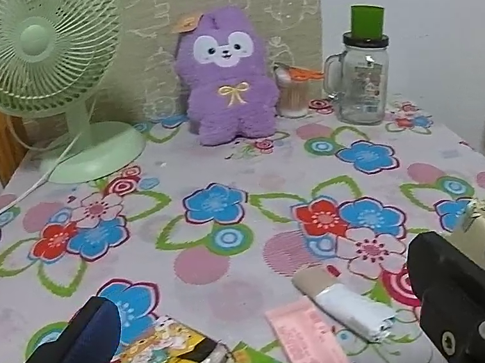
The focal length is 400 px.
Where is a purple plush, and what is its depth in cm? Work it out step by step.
Pixel: (220, 60)
Edge pixels: (188, 87), (265, 66)
Size in pixels = √((265 − 188)² + (87 − 66)²) = 80 px
True size ≈ 11.9 cm
Distance from the camera = focal length × true size / size in pixels = 400 × 11.9 / 80 = 59.5 cm
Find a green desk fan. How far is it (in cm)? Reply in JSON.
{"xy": [38, 29], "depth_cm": 34.2}
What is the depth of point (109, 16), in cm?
39.2
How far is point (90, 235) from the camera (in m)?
0.398
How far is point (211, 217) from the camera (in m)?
0.423
